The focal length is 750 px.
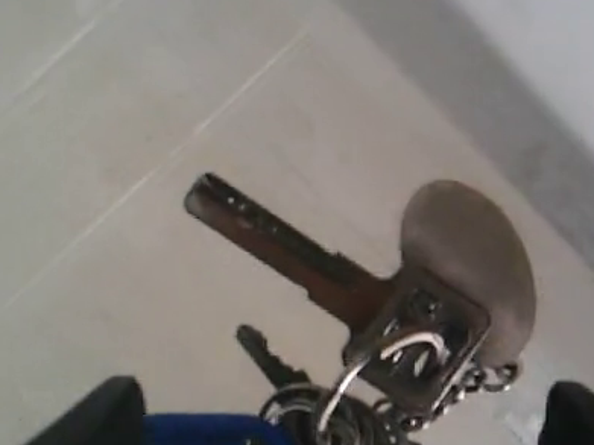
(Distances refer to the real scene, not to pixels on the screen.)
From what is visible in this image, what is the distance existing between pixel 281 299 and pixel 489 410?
0.347ft

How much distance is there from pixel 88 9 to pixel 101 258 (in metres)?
0.095

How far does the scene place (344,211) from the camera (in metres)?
0.313

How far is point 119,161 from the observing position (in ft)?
0.969

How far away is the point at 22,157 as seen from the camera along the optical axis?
11.37 inches

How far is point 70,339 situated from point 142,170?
0.069 meters

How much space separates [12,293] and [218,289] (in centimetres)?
7.4

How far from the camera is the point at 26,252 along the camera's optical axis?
0.946 feet

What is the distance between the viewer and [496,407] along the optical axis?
325 mm

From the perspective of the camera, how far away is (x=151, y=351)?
0.296 metres

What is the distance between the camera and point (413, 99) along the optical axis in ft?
1.050

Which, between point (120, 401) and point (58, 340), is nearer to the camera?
point (120, 401)

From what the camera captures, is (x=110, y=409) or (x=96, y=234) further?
(x=96, y=234)

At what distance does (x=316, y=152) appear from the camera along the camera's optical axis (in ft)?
1.021

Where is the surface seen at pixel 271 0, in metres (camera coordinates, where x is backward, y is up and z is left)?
(-0.308, 0.090, 0.010)

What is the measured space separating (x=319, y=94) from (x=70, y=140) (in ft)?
0.324

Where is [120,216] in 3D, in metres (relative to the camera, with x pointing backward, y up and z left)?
(-0.295, 0.002, 0.067)

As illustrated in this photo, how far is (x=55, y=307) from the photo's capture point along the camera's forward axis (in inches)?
11.40

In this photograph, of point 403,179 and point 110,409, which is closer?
point 110,409

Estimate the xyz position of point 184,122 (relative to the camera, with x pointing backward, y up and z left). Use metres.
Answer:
(-0.300, 0.039, 0.044)

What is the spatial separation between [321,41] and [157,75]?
0.068m
